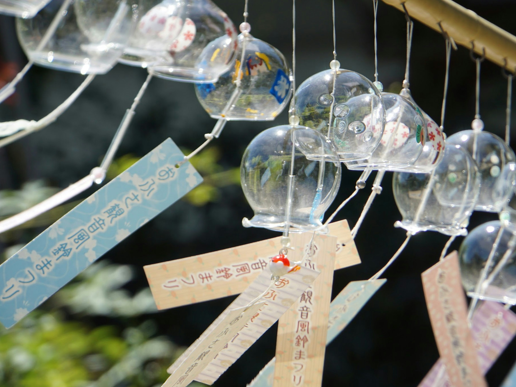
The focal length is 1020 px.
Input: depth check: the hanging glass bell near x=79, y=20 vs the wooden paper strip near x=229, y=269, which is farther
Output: The wooden paper strip
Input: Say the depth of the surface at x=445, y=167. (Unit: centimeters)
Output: 91.9 centimeters
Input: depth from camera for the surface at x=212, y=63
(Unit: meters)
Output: 0.728 meters
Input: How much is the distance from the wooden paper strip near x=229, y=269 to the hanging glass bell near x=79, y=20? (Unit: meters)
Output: 0.252 meters
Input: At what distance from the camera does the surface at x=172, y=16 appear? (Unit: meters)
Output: 0.689 meters
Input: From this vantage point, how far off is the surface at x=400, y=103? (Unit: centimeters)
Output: 84.8 centimeters
